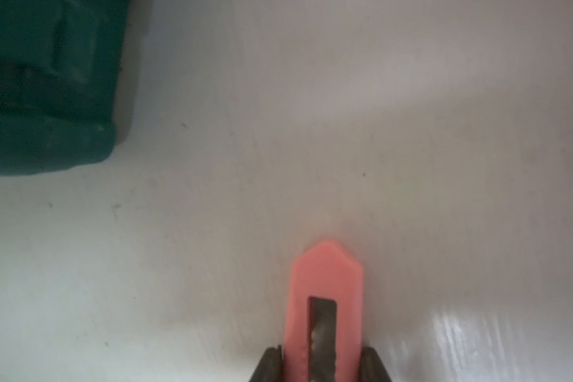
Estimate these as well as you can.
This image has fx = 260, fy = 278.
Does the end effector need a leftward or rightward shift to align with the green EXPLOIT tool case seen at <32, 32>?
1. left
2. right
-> 1
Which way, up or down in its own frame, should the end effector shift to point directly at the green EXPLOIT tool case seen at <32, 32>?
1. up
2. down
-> 1
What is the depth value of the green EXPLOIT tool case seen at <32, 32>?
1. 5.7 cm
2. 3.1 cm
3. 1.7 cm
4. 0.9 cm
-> 1
